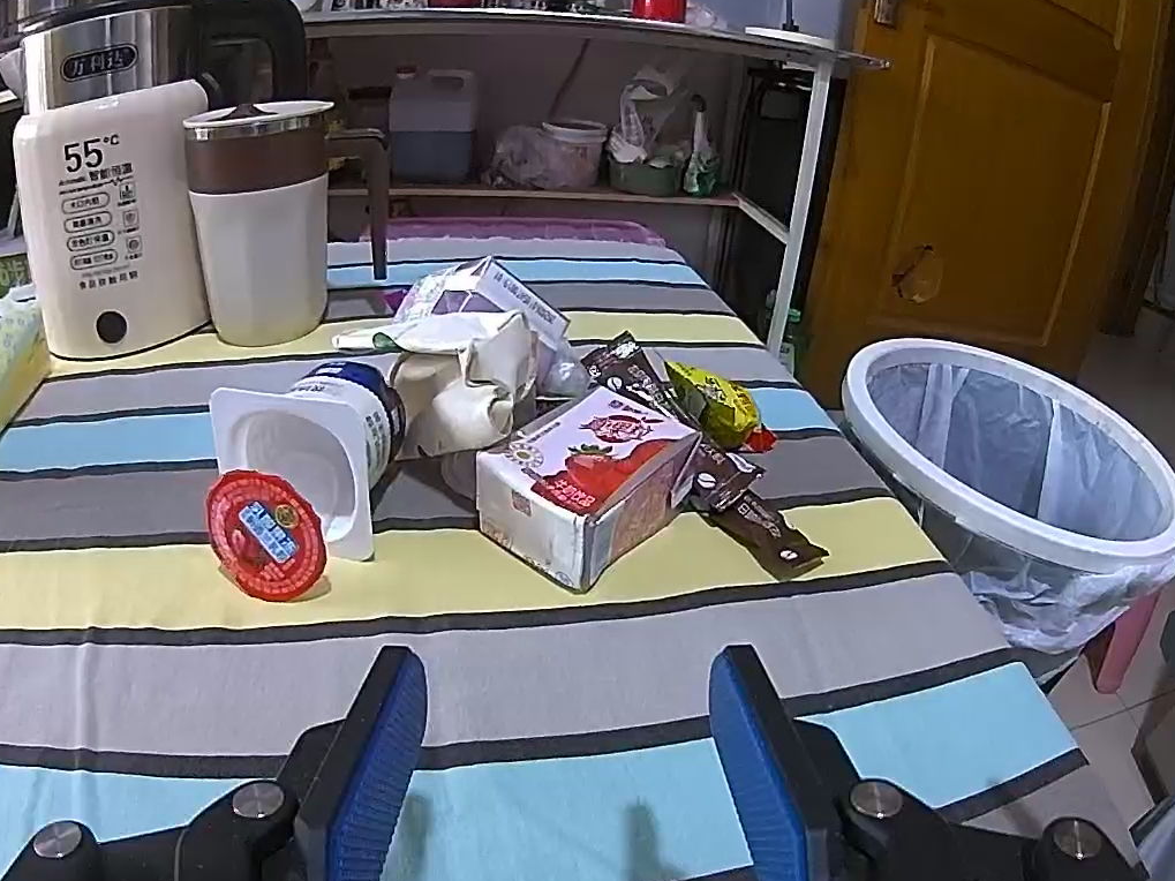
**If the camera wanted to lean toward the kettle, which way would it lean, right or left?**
left

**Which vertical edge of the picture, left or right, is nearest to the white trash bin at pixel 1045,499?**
right

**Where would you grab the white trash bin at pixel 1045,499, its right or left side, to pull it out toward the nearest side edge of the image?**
right

